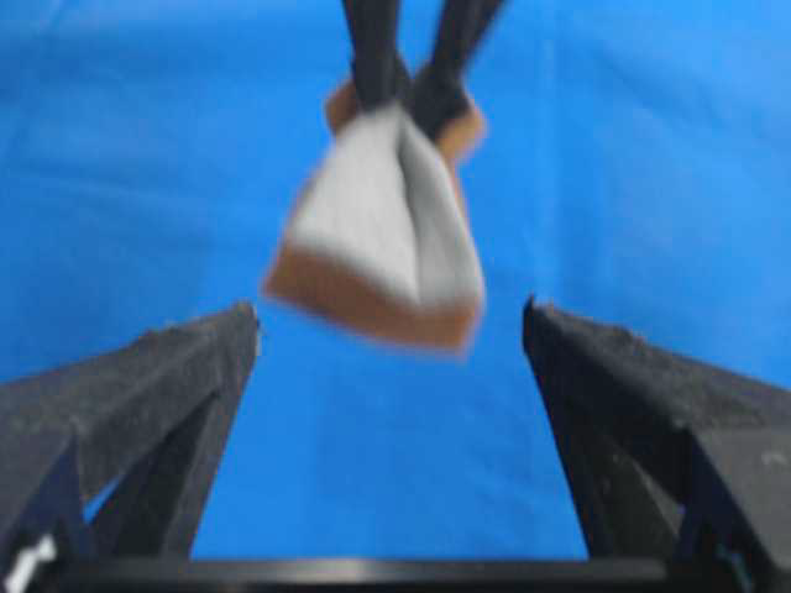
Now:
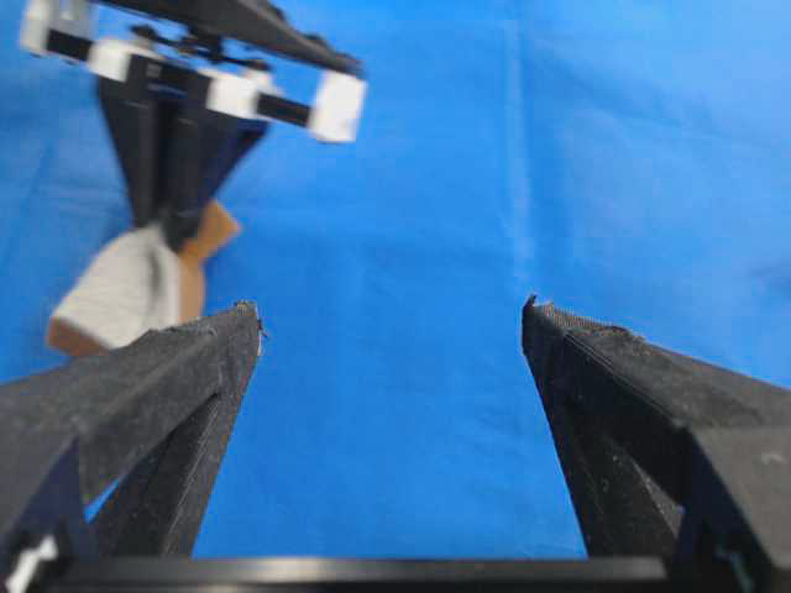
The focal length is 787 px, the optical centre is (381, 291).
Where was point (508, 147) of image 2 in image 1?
[538, 148]
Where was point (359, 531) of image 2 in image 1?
out of view
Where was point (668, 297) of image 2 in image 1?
[706, 334]
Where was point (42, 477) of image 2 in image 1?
on the gripper
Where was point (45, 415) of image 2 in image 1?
on the gripper
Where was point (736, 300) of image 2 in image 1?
[780, 342]
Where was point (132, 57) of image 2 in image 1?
moved
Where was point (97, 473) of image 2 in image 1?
on the gripper
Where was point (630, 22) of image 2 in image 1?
[680, 4]
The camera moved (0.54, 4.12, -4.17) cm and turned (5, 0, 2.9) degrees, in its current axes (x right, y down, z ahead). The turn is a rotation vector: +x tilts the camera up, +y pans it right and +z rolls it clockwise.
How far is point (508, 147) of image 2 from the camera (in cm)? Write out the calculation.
Same point in image 1: (538, 148)
Lens distortion: small
Corrected for the turn = (538, 148) rotated by (-5, 0, -2.9) degrees = (530, 210)
Disparity in y = 210 - 147 = 63 px
Pixels from centre = 210 - 291 = -81 px
Depth = (focal length * move down - pixels from centre * move ahead) / disparity = (787 * 4.12 - (-81) * (-4.17)) / 63 = (3242.44 - 337.77) / 63 = 2904.67 / 63 = 46.1 cm
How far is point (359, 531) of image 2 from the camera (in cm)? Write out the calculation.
Same point in image 1: out of view, so can't triangulate
Depth by eye ≈ 32.1 cm
